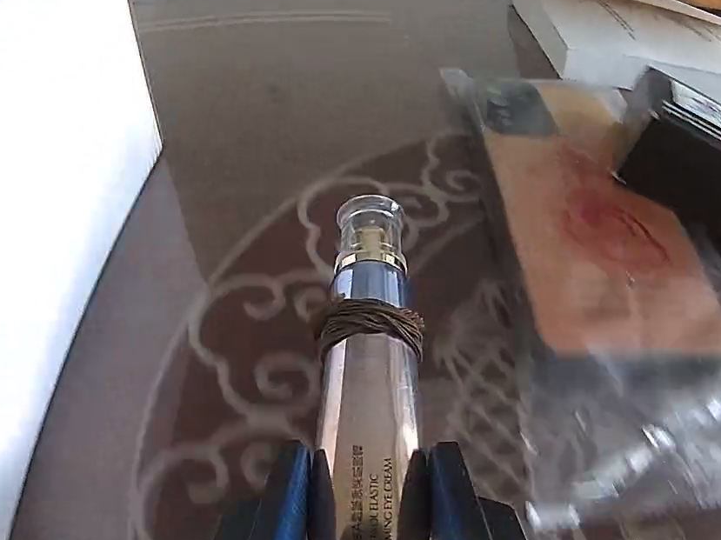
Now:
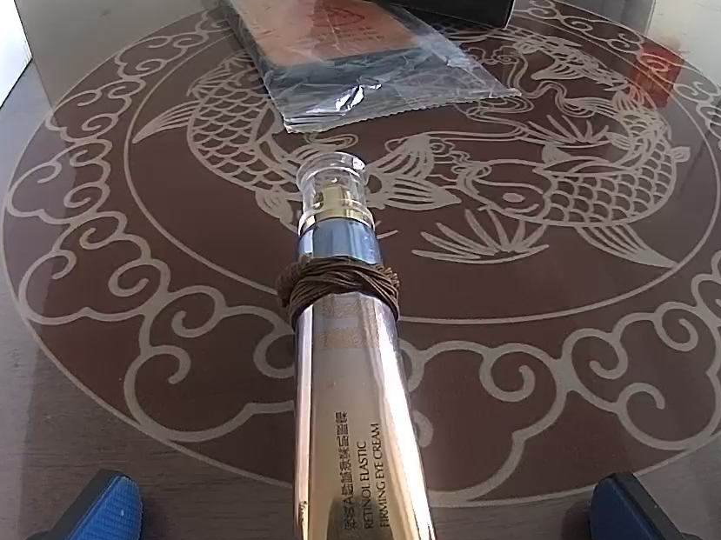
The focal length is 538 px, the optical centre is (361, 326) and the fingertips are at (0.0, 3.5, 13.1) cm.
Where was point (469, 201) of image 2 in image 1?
out of view
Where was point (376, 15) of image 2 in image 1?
[680, 250]
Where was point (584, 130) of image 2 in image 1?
out of view
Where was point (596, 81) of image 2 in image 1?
out of view
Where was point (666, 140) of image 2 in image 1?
out of view
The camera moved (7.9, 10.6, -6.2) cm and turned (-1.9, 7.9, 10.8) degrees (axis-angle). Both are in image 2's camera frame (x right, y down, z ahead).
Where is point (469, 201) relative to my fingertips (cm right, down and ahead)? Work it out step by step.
Same point in image 1: out of view, so can't triangulate
Depth ≈ 17.1 cm
Right of the camera = (x - centre x) × depth / focal length = (469 - 361) × 17.1 / 538 = 3.4 cm
Down from the camera = (y - centre y) × depth / focal length = (201 - 326) × 17.1 / 538 = -4.0 cm
Offset = (right, down, depth) - fingertips = (3.4, -4.0, 17.1) - (0.0, 3.5, 13.1) = (3.4, -7.5, 4.0) cm
Would the fingertips close on that exact spot? no
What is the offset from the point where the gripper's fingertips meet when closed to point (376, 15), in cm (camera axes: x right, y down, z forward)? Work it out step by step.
Same point in image 1: (680, 250)
Lens distortion: too large to triangulate
Depth ≈ 23.8 cm
Right of the camera ≈ 0.7 cm
Down from the camera ≈ -15.7 cm
Offset = (right, down, depth) - fingertips = (0.7, -15.7, 23.8) - (0.0, 3.5, 13.1) = (0.7, -19.2, 10.7) cm
Would the fingertips close on that exact spot? no
